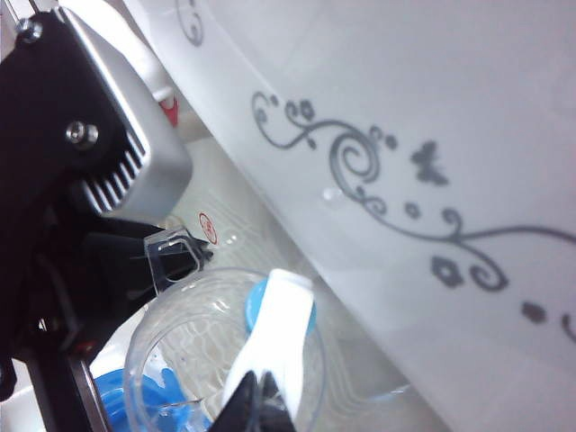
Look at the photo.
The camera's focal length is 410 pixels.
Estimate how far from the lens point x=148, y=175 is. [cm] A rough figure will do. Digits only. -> 10
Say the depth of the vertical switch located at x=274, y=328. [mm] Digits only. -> 120
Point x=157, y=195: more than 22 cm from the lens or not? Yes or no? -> no
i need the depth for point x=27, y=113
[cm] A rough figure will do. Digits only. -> 11
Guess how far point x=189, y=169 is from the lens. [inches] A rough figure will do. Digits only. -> 5
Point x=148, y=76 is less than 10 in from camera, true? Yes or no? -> yes
